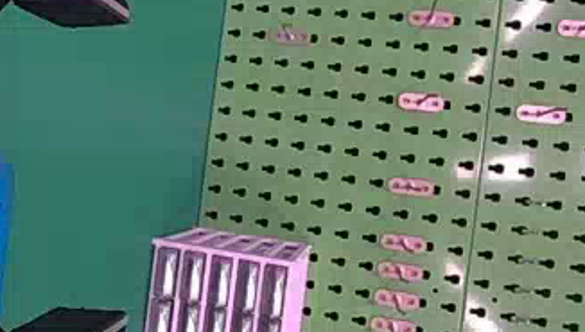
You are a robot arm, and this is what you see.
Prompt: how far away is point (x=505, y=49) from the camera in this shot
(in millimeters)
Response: 642 millimeters

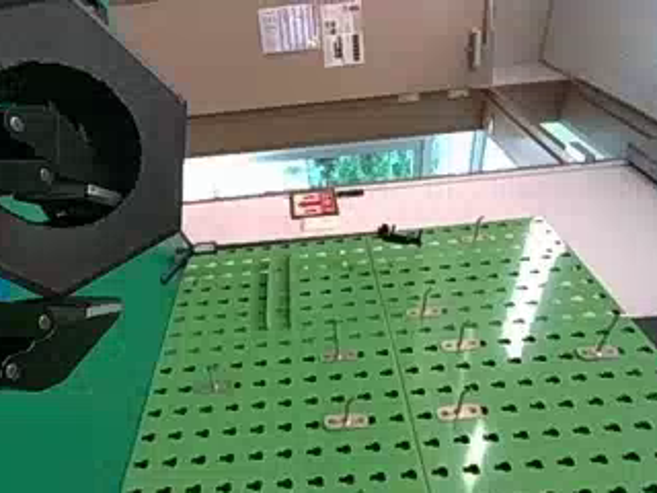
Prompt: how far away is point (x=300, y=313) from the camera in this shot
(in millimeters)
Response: 1013 millimeters

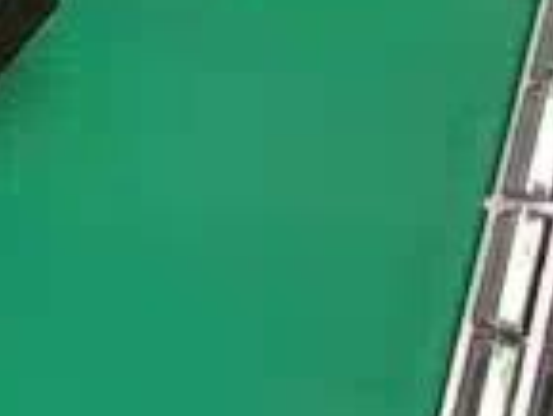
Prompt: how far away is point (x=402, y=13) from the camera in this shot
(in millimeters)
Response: 491 millimeters

